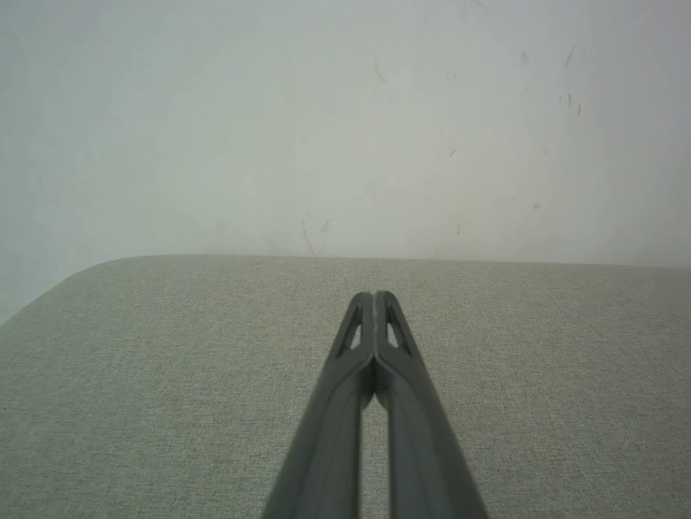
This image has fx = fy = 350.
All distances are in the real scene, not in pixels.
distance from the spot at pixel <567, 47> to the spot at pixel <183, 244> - 68 centimeters
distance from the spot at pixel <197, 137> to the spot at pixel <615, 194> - 68 centimeters
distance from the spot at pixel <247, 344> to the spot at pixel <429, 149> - 39 centimeters
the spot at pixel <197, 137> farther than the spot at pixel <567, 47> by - 12 centimeters
